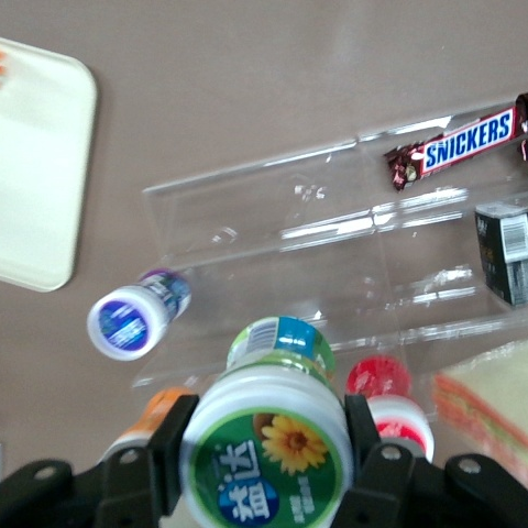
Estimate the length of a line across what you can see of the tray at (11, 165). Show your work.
Physical span: about 27.4 cm
Edges: (21, 44), (21, 286)
Span in the image = 286 - 44 = 242 px
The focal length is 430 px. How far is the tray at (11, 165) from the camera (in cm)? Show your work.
Distance = focal length * physical span / span in the image = 430 * 27.4 / 242 = 48.7 cm
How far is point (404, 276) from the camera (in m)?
0.47
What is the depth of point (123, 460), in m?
0.10
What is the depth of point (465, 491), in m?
0.09
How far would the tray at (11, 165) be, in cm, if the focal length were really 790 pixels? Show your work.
Distance = focal length * physical span / span in the image = 790 * 27.4 / 242 = 89.4 cm
